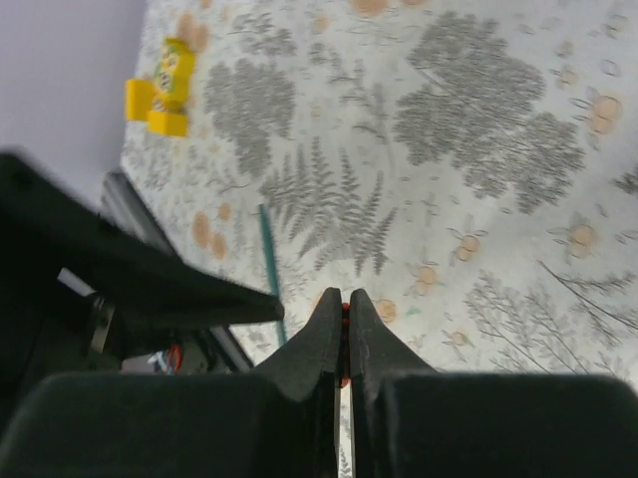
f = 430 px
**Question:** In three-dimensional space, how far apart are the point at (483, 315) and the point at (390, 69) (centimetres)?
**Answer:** 16.9 cm

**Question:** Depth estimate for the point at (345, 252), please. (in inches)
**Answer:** 12.7 in

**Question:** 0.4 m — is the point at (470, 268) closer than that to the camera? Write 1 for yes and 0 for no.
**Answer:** 1

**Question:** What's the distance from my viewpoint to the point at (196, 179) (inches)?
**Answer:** 19.3 in

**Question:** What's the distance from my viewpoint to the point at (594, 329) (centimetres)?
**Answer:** 19.9 cm

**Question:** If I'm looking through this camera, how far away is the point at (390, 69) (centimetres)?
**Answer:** 28.3 cm

